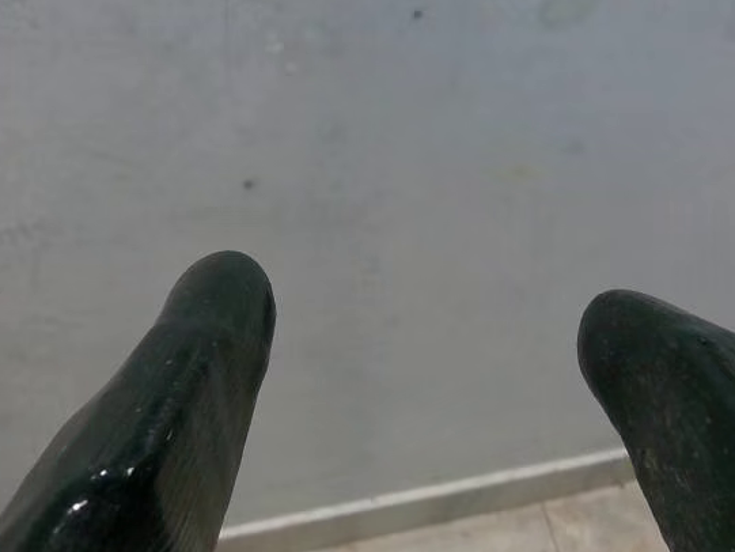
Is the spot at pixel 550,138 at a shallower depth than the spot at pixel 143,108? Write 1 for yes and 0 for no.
0
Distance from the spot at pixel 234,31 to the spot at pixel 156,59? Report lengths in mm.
Roughly 81 millimetres in a straight line.
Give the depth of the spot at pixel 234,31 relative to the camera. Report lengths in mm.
It's about 553 millimetres away.
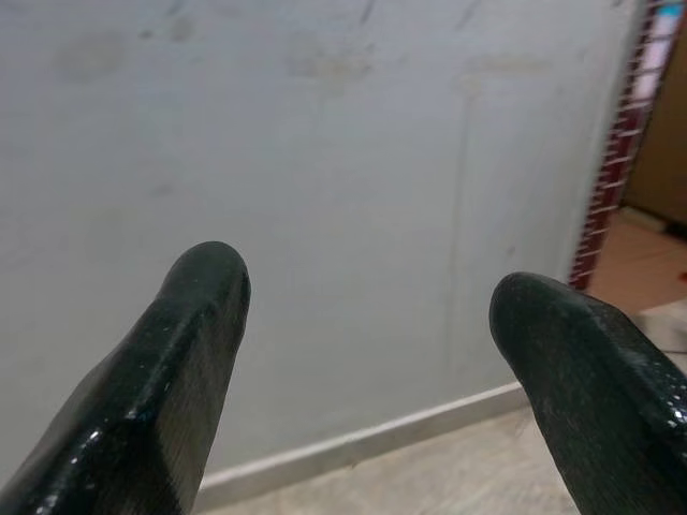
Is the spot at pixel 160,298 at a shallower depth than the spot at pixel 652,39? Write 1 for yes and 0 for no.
1
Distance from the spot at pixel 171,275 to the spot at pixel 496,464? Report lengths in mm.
Roughly 1056 millimetres in a straight line.
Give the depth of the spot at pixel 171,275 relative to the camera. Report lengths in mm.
It's about 88 millimetres away.
